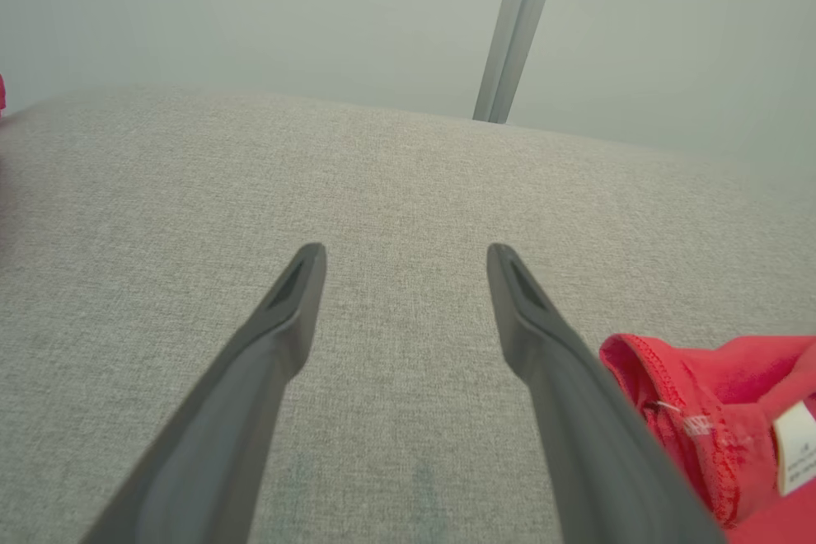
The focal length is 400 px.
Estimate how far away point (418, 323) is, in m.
0.20
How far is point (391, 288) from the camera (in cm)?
21.8
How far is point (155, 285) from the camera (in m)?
0.20
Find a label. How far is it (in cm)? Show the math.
Position in the image: (800, 447)
Opposite edges: (797, 402), (803, 484)
Size in the image = sqrt((803 - 797)**2 + (484 - 402)**2) = 82 px
Actual size ~ 3.0 cm
Distance = focal length * actual size / size in the image = 400 * 3.0 / 82 = 14.6 cm
